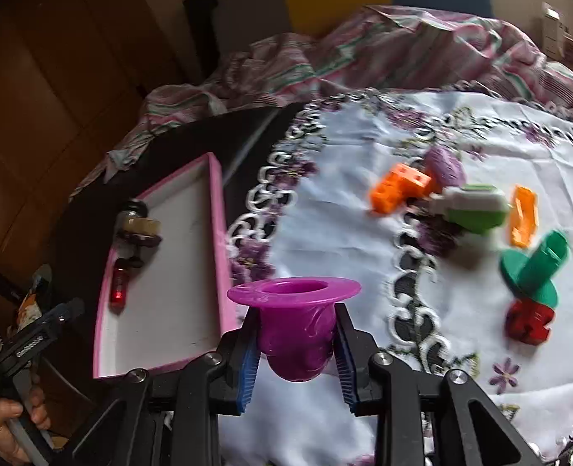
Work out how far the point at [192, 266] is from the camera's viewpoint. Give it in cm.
27.4

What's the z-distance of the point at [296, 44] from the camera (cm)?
63.2

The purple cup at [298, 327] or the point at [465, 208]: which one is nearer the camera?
purple cup at [298, 327]

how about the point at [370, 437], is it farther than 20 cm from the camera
no

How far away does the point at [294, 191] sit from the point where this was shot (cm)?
29.7

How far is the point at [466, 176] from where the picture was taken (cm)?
23.9

